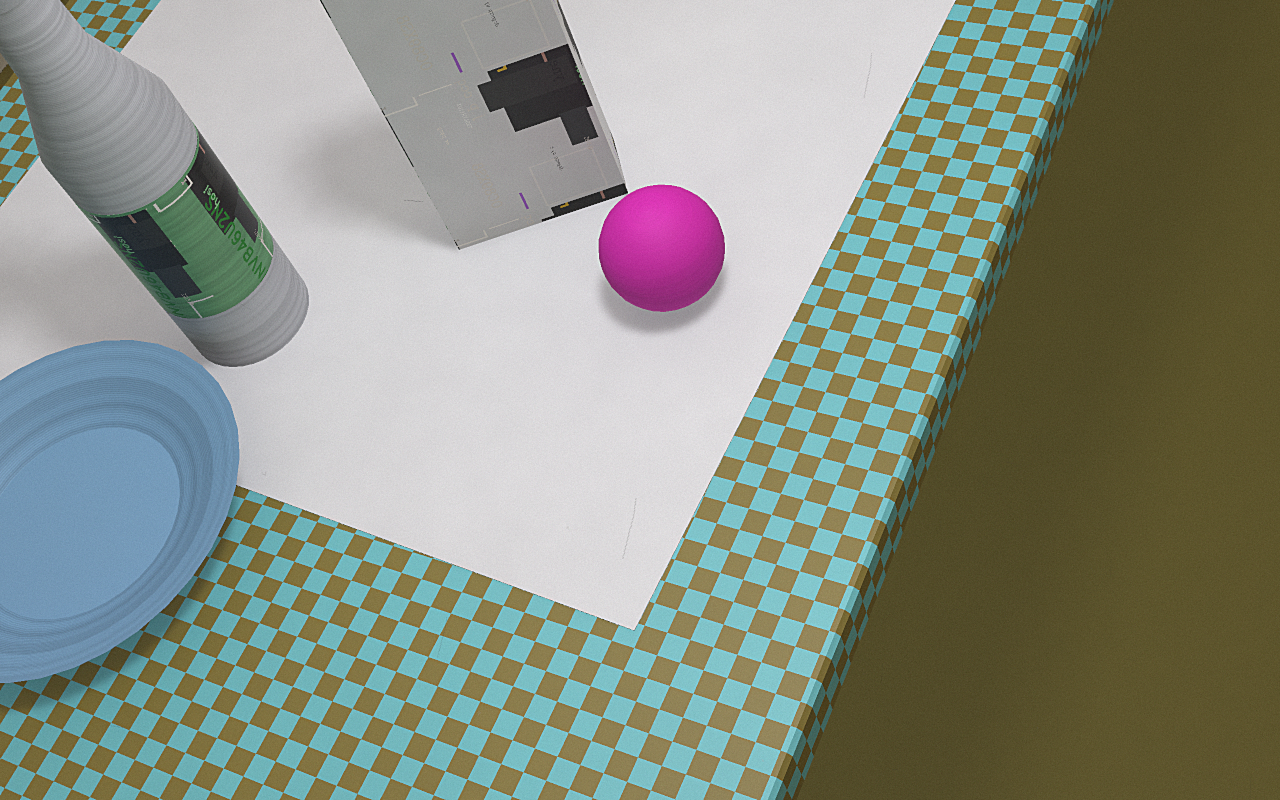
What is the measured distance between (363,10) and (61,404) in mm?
256

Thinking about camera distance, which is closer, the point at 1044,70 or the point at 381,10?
the point at 381,10

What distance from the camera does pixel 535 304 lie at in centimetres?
75.7

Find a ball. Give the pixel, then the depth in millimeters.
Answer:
[661,248], 692 millimeters

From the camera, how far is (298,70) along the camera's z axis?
88.6 centimetres

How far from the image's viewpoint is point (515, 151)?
742mm

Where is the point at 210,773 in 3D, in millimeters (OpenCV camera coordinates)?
(-173, 150, 668)

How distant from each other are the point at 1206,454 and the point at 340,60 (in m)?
0.954

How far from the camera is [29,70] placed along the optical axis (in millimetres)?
640

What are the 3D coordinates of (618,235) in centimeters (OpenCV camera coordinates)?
(-0.9, -6.9, 70.0)

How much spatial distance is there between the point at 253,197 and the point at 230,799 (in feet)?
1.052

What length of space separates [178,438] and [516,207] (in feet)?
0.615

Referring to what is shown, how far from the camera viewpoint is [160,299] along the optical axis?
2.446 ft

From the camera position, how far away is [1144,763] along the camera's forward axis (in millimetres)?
1378

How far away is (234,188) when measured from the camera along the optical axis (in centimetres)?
73.2

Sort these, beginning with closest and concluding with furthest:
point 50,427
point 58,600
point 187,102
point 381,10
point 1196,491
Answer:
point 381,10
point 58,600
point 50,427
point 187,102
point 1196,491

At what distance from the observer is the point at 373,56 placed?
0.682 metres

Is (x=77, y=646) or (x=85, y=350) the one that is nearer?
(x=77, y=646)
